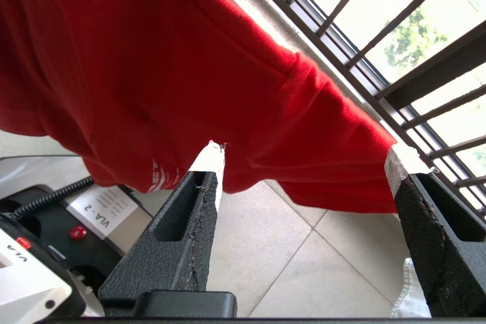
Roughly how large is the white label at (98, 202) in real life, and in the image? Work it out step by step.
Real span ≈ 10.2 cm
Opposite edges: (86, 190), (119, 223)
Span in pixels = sqrt((119 - 86)^2 + (223 - 190)^2) = 47 px
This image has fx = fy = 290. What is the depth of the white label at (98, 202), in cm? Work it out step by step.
Depth = focal length * real span / span in pixels = 290 * 10.2 / 47 = 62.9 cm
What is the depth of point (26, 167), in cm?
60.8
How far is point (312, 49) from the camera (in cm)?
91.5
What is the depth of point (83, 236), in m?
0.614
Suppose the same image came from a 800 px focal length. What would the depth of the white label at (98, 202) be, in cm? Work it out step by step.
Depth = focal length * real span / span in pixels = 800 * 10.2 / 47 = 173.6 cm
